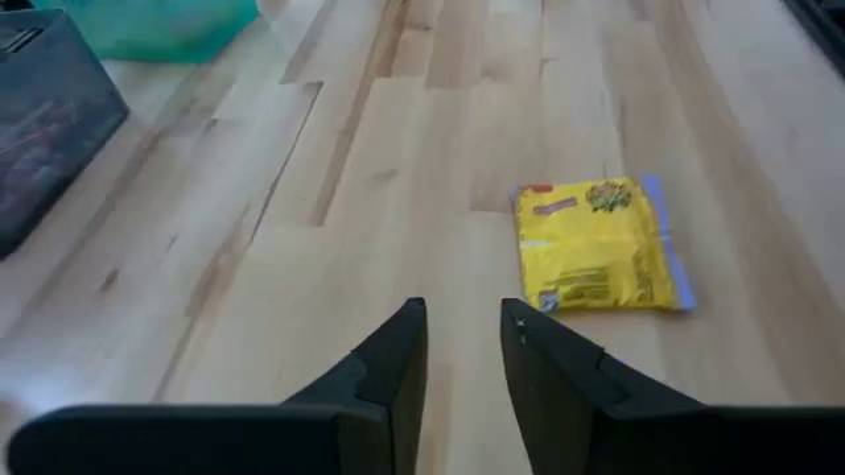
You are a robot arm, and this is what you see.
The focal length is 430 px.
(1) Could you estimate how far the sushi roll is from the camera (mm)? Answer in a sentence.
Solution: I can't find the sushi roll in this picture.
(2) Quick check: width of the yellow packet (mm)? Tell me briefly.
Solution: Probably around 73 millimetres.
